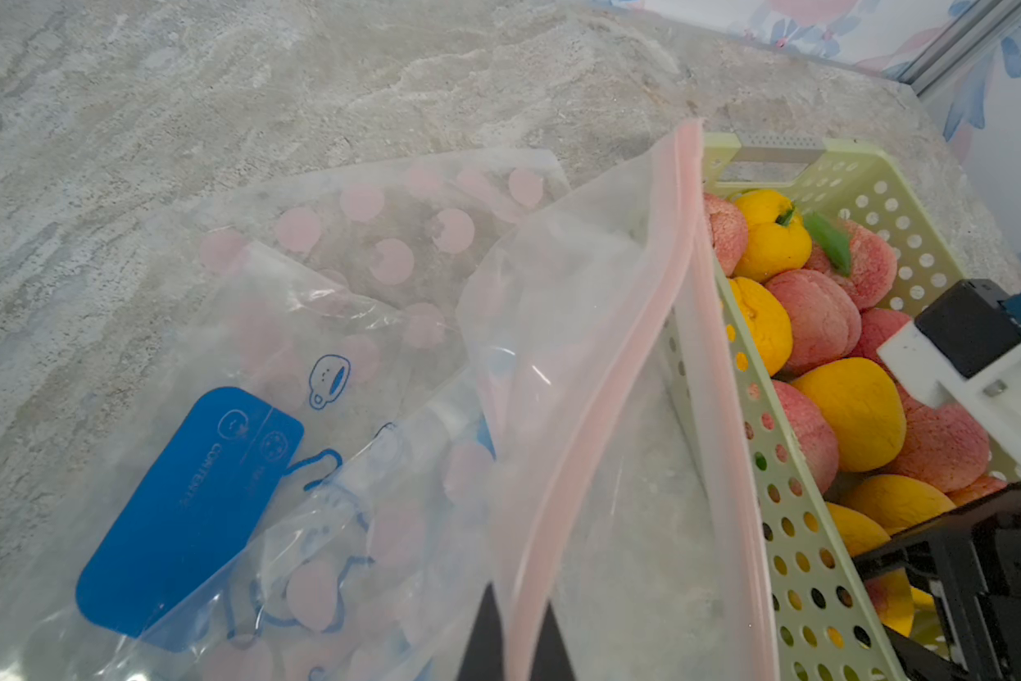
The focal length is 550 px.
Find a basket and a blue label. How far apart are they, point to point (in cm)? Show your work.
Basket: at (842, 673), depth ≈ 24.3 cm
Blue label: at (192, 512), depth ≈ 22.6 cm
Offset across the image ≈ 28.6 cm
Depth offset = 24.3 - 22.6 = 1.7 cm
Total distance = √(offset across the image² + depth offset²) = √(28.6² + 1.7²) = 28.7 cm
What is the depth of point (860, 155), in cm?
40.2
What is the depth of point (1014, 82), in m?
0.626
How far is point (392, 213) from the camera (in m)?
0.332
